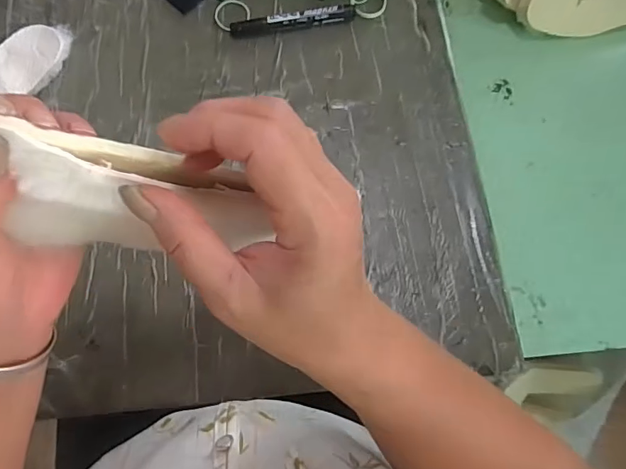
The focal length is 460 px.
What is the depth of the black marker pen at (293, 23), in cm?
52.2
